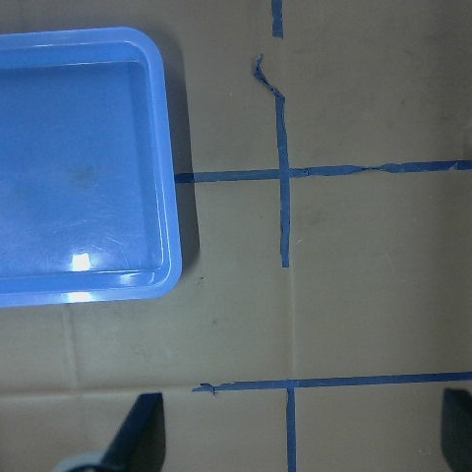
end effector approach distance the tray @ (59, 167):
330 mm
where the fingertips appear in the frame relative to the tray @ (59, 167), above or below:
Below
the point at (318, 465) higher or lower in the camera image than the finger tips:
Lower
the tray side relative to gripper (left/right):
Left
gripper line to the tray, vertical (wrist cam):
93 mm up
